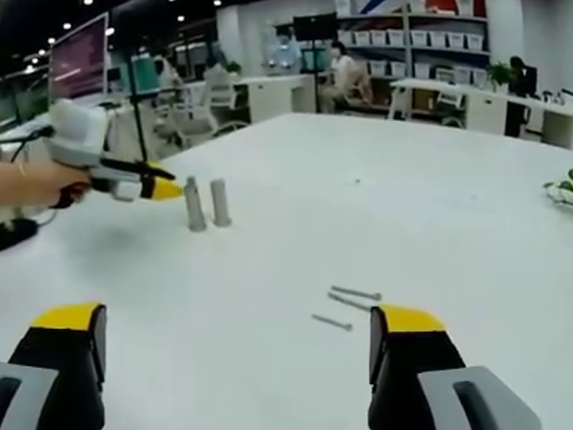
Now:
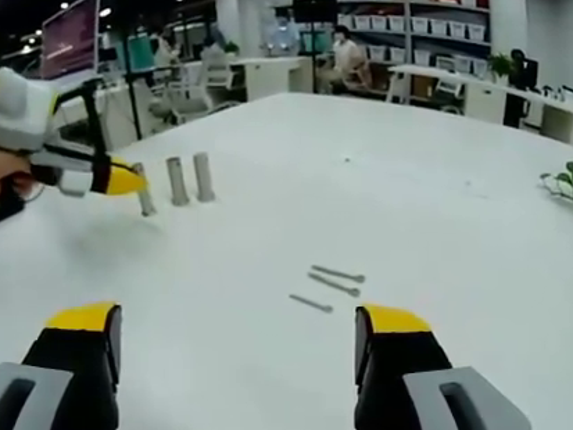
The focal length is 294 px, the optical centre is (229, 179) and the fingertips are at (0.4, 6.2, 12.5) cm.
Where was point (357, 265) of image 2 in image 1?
[373, 284]
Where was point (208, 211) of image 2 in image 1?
[226, 236]
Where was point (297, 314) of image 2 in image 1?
[316, 335]
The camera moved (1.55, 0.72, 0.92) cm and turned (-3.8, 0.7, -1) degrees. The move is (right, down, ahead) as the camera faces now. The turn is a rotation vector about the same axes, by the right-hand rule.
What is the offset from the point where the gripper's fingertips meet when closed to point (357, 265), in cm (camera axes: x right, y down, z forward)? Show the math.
Match in image 1: (373, 284)
Lens distortion: too large to triangulate
Estimated depth ~ 25.6 cm
Right of the camera ~ 12.3 cm
Down from the camera ~ 8.3 cm
Offset = (right, down, depth) - fingertips = (12.3, 8.3, 25.6) - (0.4, 6.2, 12.5) = (11.9, 2.1, 13.1) cm
Between the fingers? no
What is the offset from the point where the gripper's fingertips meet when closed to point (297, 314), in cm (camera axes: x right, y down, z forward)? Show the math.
Match in image 1: (316, 335)
Lens distortion: too large to triangulate
Estimated depth ~ 21.6 cm
Right of the camera ~ 5.5 cm
Down from the camera ~ 11.0 cm
Offset = (right, down, depth) - fingertips = (5.5, 11.0, 21.6) - (0.4, 6.2, 12.5) = (5.1, 4.8, 9.1) cm
Between the fingers? no
